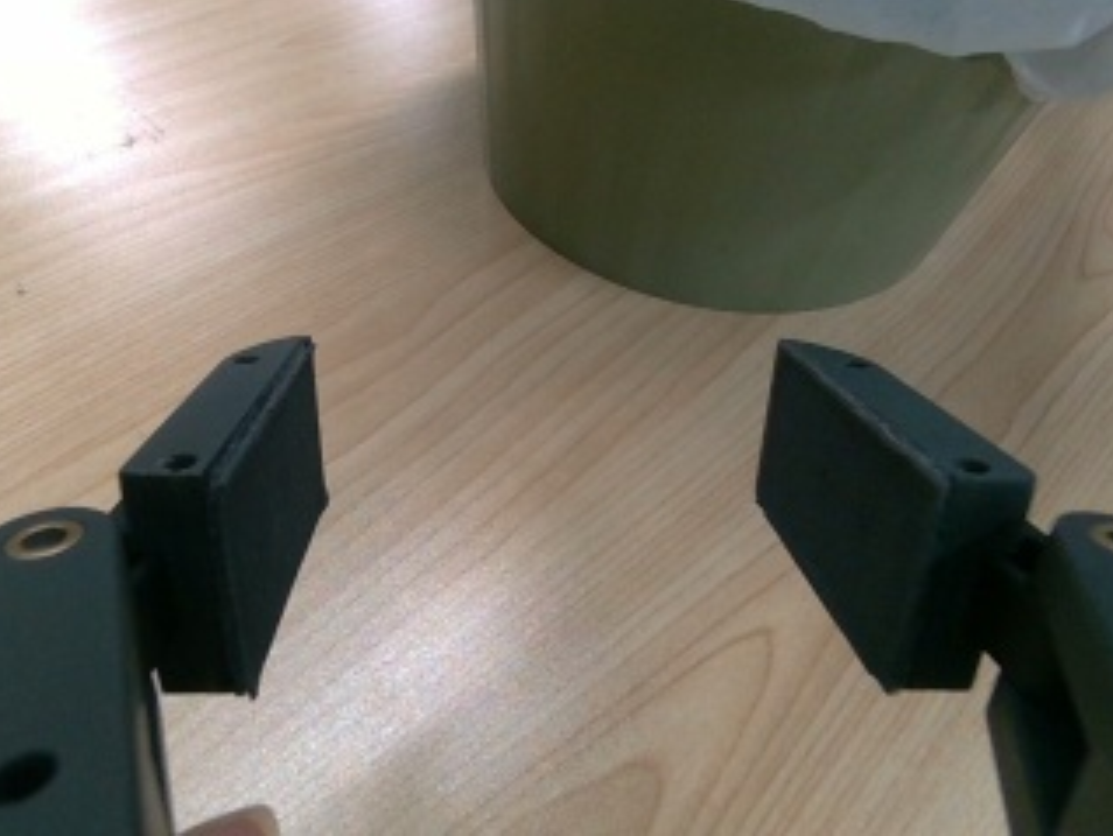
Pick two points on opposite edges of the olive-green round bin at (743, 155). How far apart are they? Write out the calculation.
Real size ≈ 14.7 cm
Edges: (488, 153), (1002, 153)
Size in the image = 1002 - 488 = 514 px
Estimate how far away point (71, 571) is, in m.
0.067
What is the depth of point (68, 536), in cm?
7.4
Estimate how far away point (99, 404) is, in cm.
19.6
